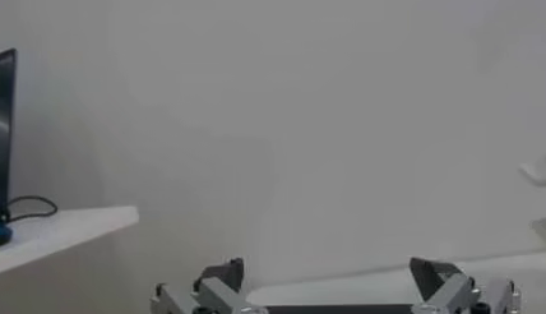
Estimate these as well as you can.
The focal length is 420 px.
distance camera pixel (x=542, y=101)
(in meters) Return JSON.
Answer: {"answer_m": 0.620}
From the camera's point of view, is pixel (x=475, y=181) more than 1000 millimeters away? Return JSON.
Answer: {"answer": false}
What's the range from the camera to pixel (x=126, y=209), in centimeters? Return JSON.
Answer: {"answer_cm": 51.8}
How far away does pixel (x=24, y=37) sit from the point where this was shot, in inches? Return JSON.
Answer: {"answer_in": 31.5}
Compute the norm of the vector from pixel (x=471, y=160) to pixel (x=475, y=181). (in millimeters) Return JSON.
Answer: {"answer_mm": 36}
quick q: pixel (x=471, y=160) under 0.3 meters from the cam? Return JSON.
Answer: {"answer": false}
